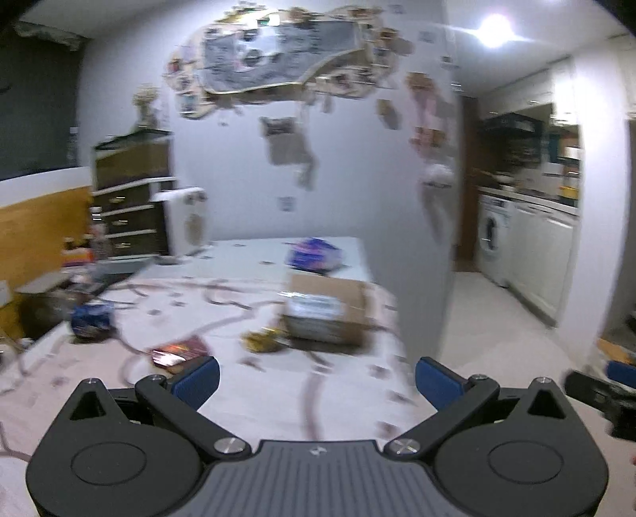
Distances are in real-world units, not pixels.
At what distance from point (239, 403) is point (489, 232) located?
3.03 meters

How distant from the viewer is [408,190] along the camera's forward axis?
1.06 m

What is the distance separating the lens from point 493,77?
1809 mm

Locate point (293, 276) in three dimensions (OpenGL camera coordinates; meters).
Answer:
(-0.037, 0.022, -0.474)

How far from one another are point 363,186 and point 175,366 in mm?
949

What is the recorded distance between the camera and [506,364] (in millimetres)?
1462

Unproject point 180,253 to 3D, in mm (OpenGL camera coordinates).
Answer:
(-442, 118, -885)

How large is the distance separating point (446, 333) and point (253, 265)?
1495 millimetres

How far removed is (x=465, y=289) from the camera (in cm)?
249.1

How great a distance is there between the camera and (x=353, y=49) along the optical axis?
85.3 cm

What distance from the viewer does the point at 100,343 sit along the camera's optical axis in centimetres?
43.7

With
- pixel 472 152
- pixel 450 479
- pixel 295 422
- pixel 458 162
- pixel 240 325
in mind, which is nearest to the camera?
pixel 450 479

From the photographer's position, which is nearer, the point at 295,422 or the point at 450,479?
the point at 450,479

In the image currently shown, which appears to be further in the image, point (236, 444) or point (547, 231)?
point (547, 231)

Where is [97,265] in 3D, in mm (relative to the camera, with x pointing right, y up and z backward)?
(-867, 99, -937)

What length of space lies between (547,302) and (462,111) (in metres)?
2.29

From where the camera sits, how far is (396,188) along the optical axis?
41.97 inches

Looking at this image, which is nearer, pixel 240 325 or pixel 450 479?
pixel 450 479

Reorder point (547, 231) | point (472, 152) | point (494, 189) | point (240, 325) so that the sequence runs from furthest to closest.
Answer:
point (472, 152) → point (494, 189) → point (547, 231) → point (240, 325)

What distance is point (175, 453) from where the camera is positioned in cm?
5.3

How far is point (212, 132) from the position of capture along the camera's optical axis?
1.03 meters

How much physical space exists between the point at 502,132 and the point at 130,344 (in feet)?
11.22

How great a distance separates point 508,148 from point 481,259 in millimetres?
1382
